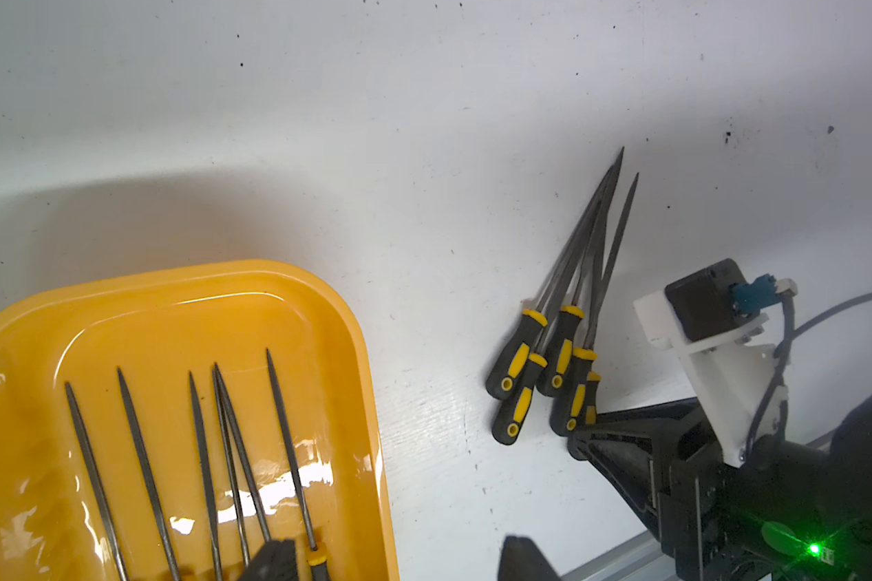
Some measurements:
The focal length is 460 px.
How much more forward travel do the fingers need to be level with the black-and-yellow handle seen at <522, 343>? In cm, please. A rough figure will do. 21
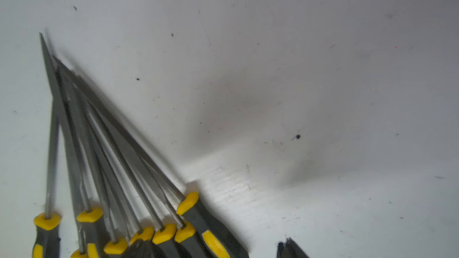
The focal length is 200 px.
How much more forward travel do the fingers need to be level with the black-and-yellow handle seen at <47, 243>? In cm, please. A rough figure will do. 5
